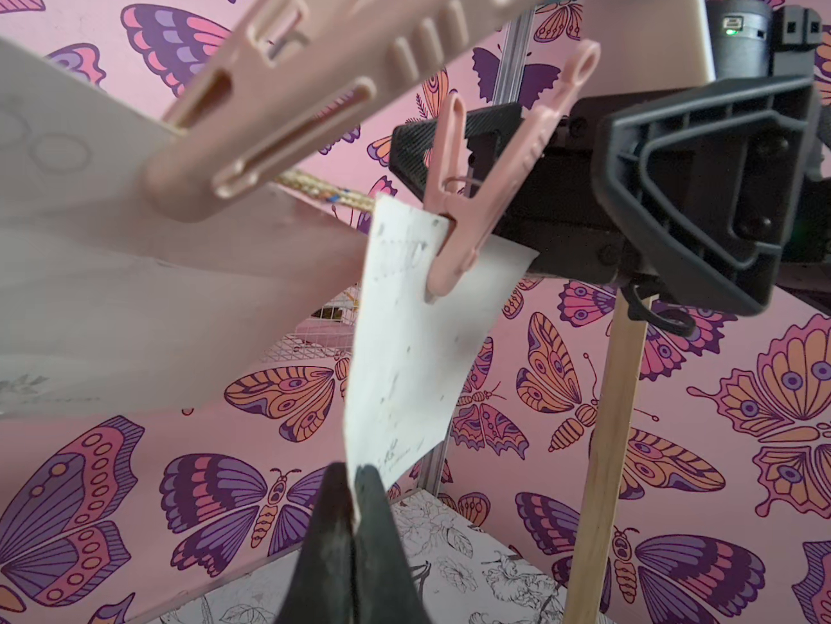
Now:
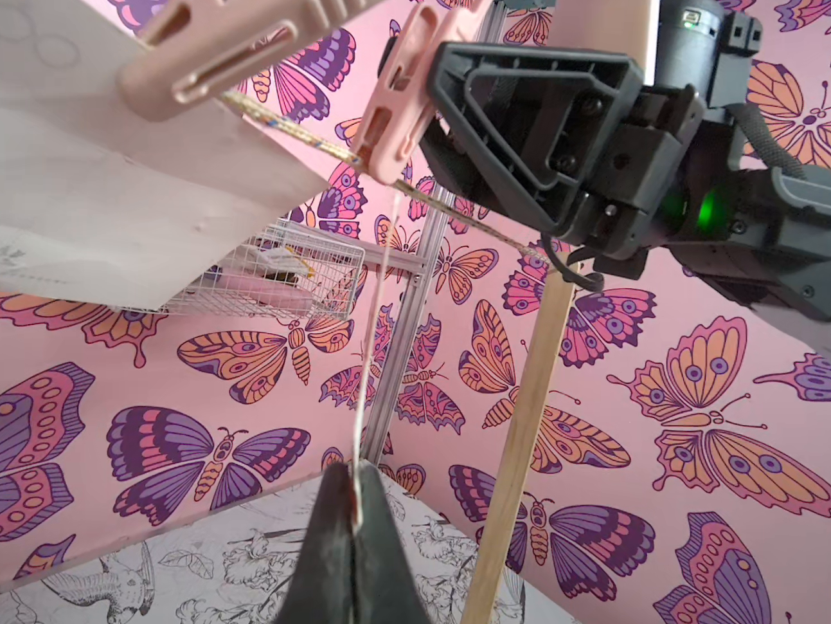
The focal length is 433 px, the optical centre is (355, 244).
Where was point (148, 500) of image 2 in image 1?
[205, 551]
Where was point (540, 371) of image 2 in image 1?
[619, 397]
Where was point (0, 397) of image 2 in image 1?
[53, 458]
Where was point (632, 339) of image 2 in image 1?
[712, 346]
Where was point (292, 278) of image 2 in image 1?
[338, 312]
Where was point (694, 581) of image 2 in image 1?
[820, 623]
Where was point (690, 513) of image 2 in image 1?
[806, 543]
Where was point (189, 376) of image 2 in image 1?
[237, 419]
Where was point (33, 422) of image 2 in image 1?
[87, 480]
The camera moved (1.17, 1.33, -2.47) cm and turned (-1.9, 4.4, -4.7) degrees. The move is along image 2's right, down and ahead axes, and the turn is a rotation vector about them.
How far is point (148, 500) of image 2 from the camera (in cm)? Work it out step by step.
Match in image 1: (205, 551)
Lens distortion: small, but non-square pixels can throw off triangulation
Depth ≈ 56.3 cm
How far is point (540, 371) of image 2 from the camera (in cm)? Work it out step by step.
Match in image 1: (619, 397)
Lens distortion: small, but non-square pixels can throw off triangulation
Depth ≈ 44.8 cm
